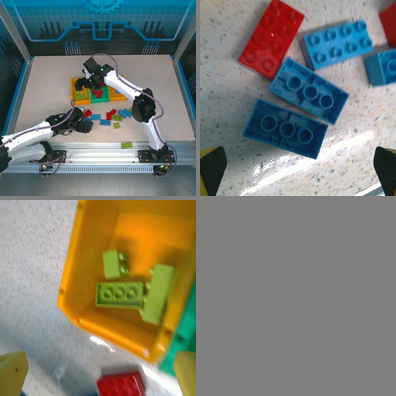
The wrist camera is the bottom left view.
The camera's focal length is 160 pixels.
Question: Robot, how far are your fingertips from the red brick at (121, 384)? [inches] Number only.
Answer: 6.0

